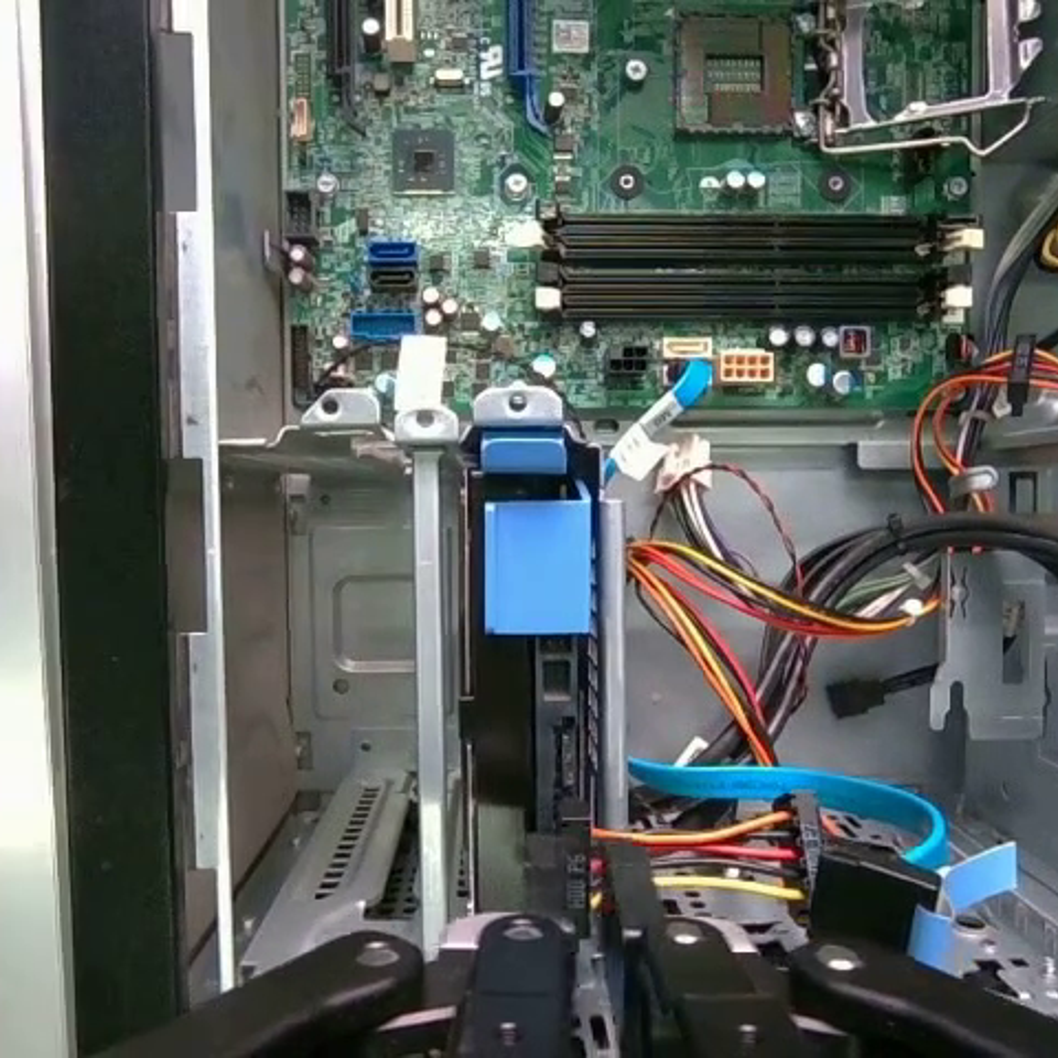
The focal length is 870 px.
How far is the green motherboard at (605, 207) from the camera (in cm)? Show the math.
Real size ≈ 24.1 cm
Opposite edges: (287, 207), (968, 207)
Apparent size = 968 - 287 = 681 px
Depth = focal length · real size / apparent size = 870 · 24.1 / 681 = 30.8 cm
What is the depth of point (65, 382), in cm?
15.1
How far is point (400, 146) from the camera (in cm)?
30.3
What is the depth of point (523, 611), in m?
0.171
